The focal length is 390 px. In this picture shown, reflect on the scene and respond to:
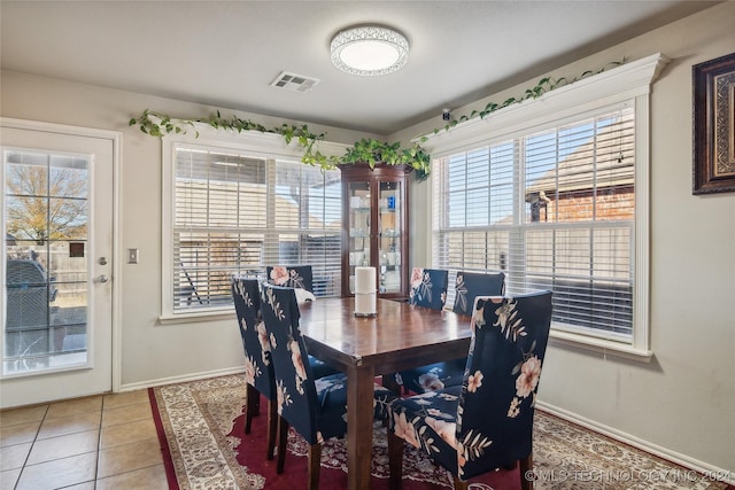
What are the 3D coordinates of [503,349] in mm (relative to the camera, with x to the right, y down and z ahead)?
(494, 380, 1432)

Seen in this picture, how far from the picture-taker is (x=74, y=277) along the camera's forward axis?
3.07 meters

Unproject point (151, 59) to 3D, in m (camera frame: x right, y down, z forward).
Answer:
(-1.46, -1.26, 2.67)

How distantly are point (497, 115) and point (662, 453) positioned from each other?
8.07 ft

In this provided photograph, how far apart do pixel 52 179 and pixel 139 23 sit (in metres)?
1.53

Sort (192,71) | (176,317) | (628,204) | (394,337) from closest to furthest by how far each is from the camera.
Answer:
(394,337) < (628,204) < (192,71) < (176,317)

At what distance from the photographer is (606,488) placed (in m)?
1.92

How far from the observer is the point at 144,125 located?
324cm

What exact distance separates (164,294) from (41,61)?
187 cm

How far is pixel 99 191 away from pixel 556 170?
349 centimetres

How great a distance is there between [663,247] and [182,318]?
3562 mm

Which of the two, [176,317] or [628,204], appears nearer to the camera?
[628,204]

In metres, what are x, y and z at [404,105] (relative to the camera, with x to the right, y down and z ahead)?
(0.34, -1.27, 3.57)

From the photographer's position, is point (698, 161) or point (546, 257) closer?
point (698, 161)

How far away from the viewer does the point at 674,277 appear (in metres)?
2.21

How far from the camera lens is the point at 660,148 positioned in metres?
2.26

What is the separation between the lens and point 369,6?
2.07m

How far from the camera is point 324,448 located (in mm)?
2287

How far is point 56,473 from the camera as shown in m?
2.04

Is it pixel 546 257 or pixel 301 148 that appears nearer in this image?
pixel 546 257

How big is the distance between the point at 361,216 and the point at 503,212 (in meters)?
1.47

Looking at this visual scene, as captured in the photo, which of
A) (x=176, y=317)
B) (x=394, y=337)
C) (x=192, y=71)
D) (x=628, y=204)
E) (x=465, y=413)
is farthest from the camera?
(x=176, y=317)

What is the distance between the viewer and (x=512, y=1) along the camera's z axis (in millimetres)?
2039
